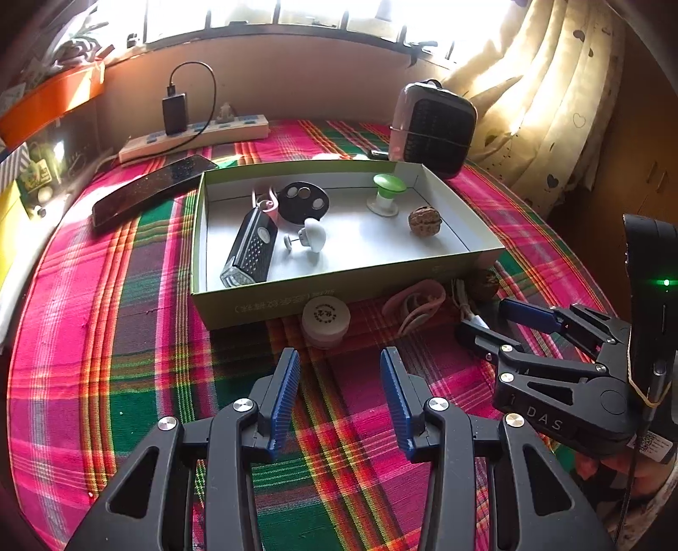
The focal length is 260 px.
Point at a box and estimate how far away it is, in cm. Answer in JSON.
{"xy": [373, 243], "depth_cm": 21.6}
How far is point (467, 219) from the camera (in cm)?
22.8
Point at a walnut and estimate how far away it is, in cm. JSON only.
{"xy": [424, 221], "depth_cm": 21.7}
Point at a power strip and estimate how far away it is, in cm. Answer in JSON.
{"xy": [250, 127], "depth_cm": 33.0}
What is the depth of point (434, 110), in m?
0.256
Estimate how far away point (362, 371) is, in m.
0.145
